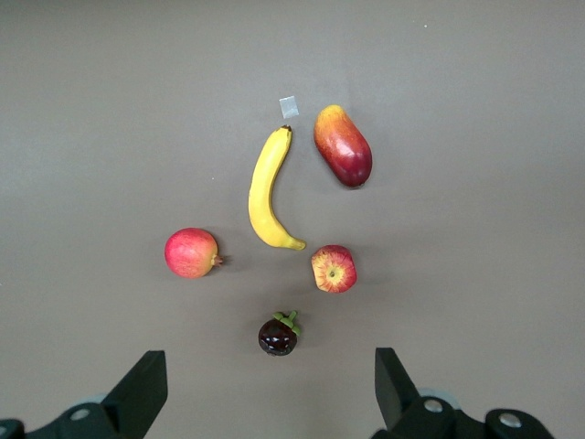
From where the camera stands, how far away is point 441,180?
0.542m

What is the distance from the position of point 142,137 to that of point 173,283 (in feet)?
0.793

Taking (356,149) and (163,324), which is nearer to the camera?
(356,149)

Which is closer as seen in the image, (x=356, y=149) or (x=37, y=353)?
(x=356, y=149)

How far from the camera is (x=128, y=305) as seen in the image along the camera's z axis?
607 mm

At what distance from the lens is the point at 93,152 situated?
0.567 metres

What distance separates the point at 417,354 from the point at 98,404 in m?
0.574

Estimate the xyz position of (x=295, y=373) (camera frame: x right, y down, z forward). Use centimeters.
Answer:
(0.1, 25.8, 60.8)

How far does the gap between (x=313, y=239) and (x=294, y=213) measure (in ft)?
0.166

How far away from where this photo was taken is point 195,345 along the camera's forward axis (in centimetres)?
61.1

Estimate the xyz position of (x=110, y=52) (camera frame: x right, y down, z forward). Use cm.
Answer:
(-28.5, -26.3, 54.0)

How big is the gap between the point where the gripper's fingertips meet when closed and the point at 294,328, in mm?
414

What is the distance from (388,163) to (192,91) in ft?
1.054

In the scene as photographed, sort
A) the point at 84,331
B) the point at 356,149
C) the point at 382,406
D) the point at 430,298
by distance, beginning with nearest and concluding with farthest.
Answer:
the point at 382,406 → the point at 356,149 → the point at 430,298 → the point at 84,331

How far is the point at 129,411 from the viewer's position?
0.117m

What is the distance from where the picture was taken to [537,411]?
23.34 inches

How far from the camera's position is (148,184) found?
0.570 metres

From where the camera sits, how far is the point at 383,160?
543 millimetres

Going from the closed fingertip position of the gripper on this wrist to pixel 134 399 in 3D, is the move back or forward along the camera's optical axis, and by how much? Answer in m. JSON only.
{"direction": "back", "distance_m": 0.045}

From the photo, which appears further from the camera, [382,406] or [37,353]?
[37,353]

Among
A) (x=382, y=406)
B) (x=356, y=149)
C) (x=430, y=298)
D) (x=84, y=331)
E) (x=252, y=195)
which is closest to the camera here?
(x=382, y=406)

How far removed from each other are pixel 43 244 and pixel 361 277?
21.21 inches

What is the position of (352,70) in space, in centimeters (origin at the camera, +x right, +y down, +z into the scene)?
(8.5, -22.7, 52.4)

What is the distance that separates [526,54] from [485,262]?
31.2 centimetres

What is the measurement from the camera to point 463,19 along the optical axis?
50.4 centimetres

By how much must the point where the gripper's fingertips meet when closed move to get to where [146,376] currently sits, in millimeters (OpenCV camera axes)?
(-45, -6, -34)

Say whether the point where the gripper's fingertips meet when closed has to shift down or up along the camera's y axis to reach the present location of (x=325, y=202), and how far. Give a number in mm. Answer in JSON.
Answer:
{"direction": "up", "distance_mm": 95}
